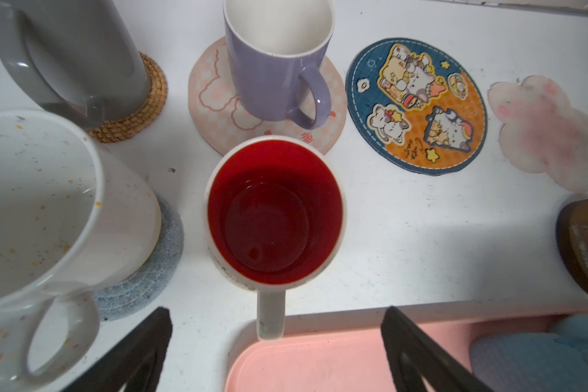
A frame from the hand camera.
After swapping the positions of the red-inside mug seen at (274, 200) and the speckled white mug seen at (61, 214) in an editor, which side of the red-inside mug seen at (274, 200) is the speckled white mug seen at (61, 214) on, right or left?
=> Right.
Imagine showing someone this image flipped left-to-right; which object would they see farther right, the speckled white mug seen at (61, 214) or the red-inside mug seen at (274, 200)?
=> The speckled white mug.
